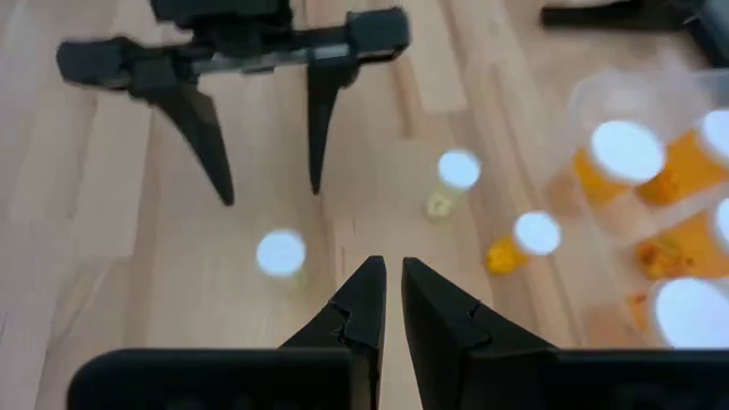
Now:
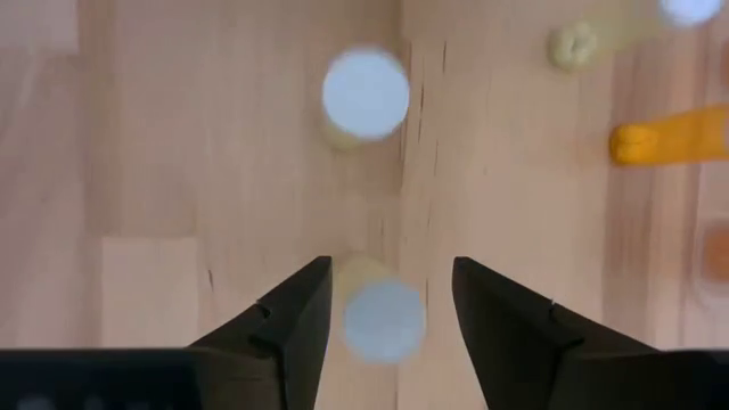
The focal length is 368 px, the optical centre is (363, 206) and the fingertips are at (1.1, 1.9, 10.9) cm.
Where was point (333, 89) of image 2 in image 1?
[262, 254]
